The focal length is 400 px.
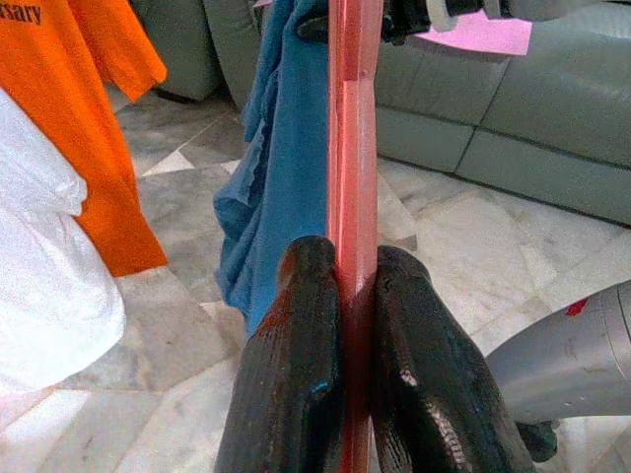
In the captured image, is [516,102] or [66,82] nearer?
[66,82]

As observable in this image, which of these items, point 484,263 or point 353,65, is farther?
point 484,263

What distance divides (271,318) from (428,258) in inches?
38.83

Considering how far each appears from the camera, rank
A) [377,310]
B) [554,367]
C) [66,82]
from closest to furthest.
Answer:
[377,310], [554,367], [66,82]

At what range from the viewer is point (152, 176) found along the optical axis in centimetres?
113.1

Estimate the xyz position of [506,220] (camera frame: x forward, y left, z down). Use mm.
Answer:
(1104, -523, -48)

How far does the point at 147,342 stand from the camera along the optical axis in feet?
2.74

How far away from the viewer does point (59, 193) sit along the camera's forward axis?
0.58 metres

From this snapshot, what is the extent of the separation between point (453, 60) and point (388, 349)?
0.91 m

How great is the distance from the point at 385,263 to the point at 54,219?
0.68 meters

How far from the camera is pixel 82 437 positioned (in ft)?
2.36

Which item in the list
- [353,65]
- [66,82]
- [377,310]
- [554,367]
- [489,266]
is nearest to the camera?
[377,310]

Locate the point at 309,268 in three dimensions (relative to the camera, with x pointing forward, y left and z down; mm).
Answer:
(81, 2, 6)

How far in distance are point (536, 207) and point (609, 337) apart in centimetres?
95.6

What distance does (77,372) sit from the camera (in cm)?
79.3

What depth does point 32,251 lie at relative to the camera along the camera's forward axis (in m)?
0.62

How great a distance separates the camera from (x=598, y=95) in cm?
84.5

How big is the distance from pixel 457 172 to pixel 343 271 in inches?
44.97

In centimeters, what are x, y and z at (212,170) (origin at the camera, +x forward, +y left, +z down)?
(115.4, 31.0, -19.3)

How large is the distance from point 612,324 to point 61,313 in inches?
31.53

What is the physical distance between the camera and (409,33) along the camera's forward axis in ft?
0.96

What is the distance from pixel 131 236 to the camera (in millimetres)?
833

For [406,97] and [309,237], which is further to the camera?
[406,97]
